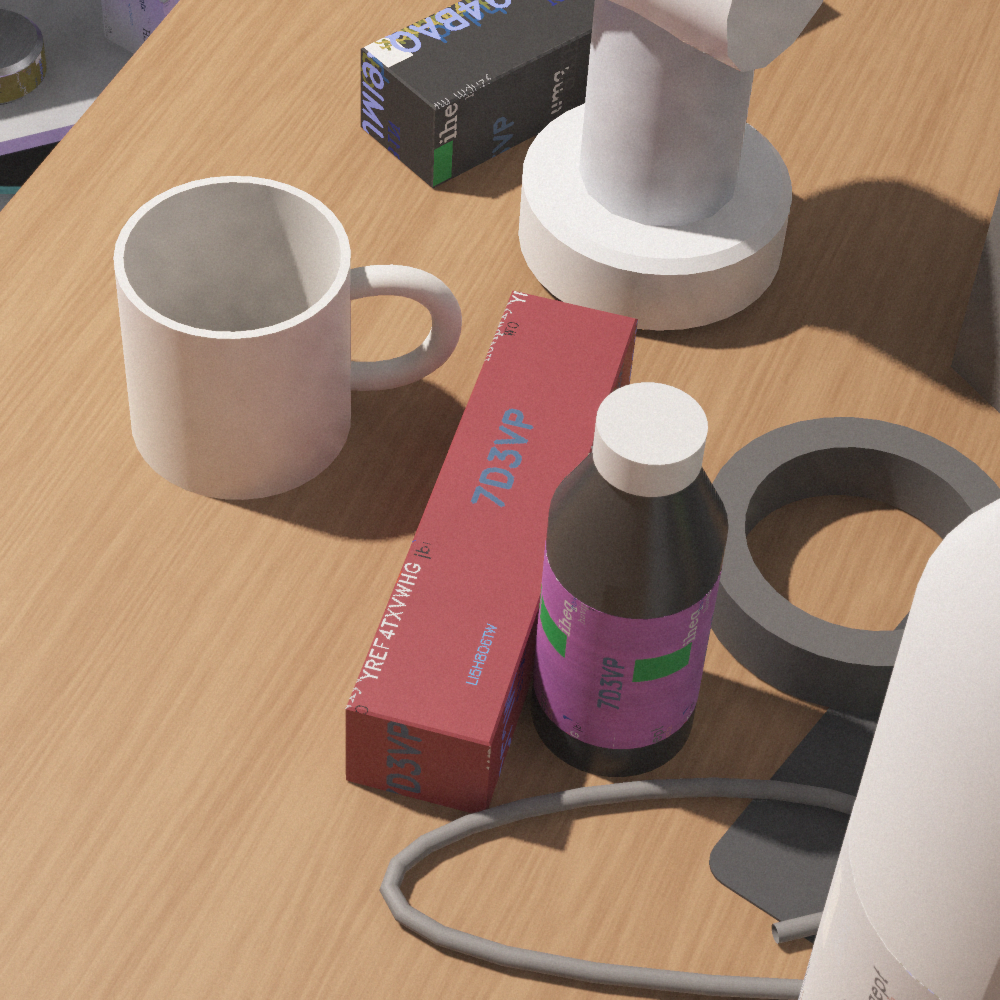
Which has the larger distance to the camera, the surface at (297,165) or the mug at (263,379)? Answer in a sentence.
The surface at (297,165) is the farther one.
Find the distance between the mug at (263,379) and the surface at (396,999). Tell me briefly.
Looks like 0.199 m.
How much distance separates the camera from the box at (483,561)? Tell me briefly.
0.720 m, roughly.
For the log: distance between the surface at (437,291) and the box at (483,561)? Tell me briefly.
About 0.098 m apart.
Depth order question: does the surface at (374,212) come after the surface at (396,999) going away from the camera? Yes or no?
yes
What's the camera's distance to the surface at (701,397)? Tell me briefly.
Somewhere near 0.822 m.
So how far is the surface at (343,206) from the surface at (701,397)? Tell me briefly.
About 0.158 m.
